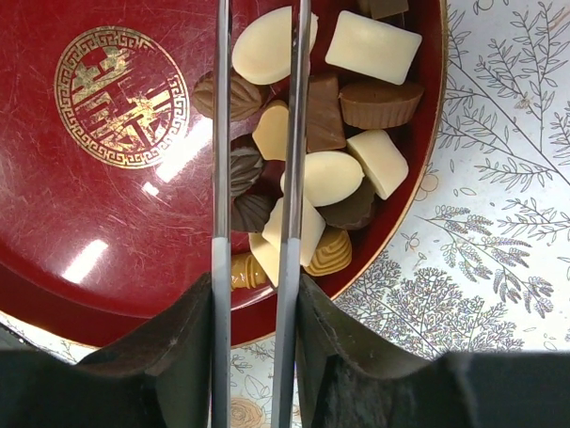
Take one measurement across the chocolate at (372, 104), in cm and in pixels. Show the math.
Physical span ≈ 3.3 cm
Endpoints: (340, 104), (418, 104)
Span in the image = 418 - 340 = 78 px
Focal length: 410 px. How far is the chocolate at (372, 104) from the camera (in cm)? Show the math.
Depth = focal length · physical span / span in the image = 410 · 3.3 / 78 = 17.3 cm
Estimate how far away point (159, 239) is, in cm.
24.3
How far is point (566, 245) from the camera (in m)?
0.228
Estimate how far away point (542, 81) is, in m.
0.191
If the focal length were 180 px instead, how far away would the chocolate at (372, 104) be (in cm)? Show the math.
Depth = focal length · physical span / span in the image = 180 · 3.3 / 78 = 7.6 cm
